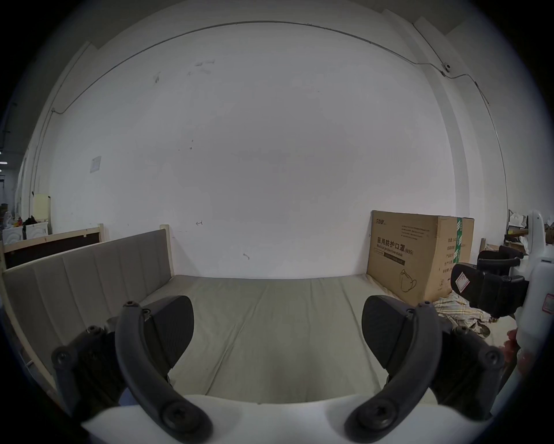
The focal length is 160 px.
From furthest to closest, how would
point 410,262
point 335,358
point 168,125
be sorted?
point 168,125 > point 410,262 > point 335,358

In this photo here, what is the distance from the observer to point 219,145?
103.3 cm

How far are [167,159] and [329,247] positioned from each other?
1390mm

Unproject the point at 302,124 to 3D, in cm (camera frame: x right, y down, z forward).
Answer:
(18.6, -71.2, 104.5)

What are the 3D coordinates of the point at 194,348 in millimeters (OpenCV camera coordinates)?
(-299, 455, 427)

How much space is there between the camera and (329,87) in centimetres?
100.9

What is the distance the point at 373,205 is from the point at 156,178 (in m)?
1.70

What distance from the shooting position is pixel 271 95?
1012 millimetres

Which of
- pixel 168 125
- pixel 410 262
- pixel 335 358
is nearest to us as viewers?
pixel 335 358

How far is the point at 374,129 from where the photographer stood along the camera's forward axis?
105.2 centimetres

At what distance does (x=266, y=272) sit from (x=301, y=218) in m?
0.45

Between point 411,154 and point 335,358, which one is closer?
point 335,358

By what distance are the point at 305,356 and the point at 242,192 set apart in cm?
97.9

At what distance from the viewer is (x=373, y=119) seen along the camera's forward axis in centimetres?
104.0

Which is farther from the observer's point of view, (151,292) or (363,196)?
(363,196)

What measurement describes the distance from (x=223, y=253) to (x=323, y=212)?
29.91 inches

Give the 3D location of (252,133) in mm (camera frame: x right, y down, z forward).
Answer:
(-175, -626, 1039)

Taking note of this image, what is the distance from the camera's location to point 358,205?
111.7 cm

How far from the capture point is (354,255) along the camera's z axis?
1154mm

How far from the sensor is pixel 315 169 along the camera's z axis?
3.548 feet

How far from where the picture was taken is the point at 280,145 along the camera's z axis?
1.06m

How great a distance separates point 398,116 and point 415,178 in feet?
1.99

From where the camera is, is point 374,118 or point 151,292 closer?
point 151,292
